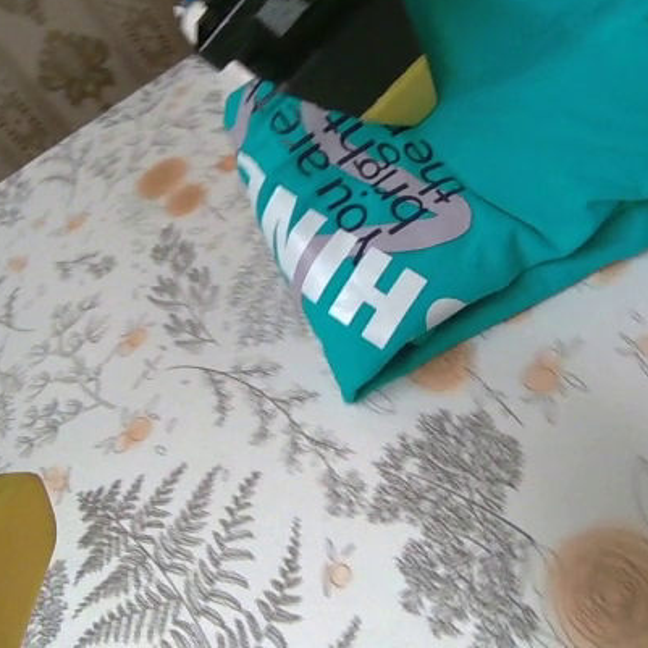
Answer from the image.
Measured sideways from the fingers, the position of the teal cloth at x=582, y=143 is 9 cm to the right.
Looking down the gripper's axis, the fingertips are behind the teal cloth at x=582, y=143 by 18 cm.
